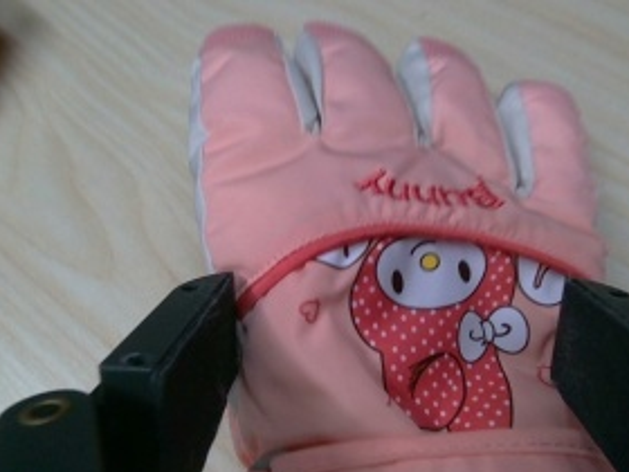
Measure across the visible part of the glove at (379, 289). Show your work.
True span ≈ 7.3 cm
Endpoints: (238, 309), (601, 260)
Span in the image = √((601 − 238)² + (309 − 260)²) = 366 px
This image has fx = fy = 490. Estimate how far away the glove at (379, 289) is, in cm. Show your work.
Distance from the camera = focal length × true span / span in the image = 490 × 7.3 / 366 = 9.8 cm
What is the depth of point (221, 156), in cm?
10.6
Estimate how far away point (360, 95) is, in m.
0.116
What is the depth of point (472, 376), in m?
0.089
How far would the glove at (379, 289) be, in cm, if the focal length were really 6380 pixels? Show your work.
Distance from the camera = focal length × true span / span in the image = 6380 × 7.3 / 366 = 127.3 cm
